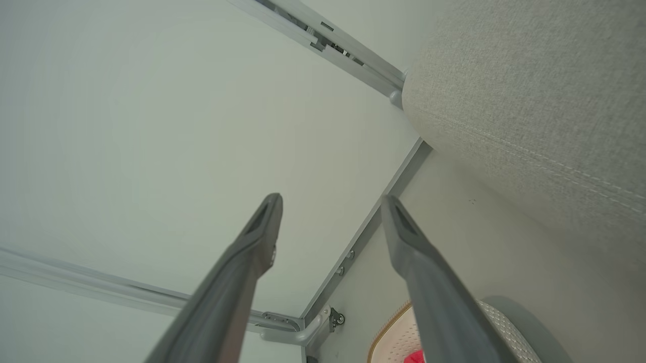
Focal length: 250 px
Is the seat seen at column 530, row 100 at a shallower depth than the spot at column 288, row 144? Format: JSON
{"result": true}

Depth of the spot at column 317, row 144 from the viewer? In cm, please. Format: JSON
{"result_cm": 74.8}

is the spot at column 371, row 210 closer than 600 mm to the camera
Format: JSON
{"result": false}

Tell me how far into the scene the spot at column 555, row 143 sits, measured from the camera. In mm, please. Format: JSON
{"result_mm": 181}

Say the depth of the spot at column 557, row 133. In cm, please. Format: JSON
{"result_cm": 17.9}

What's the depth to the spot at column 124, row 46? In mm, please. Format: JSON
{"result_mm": 576}

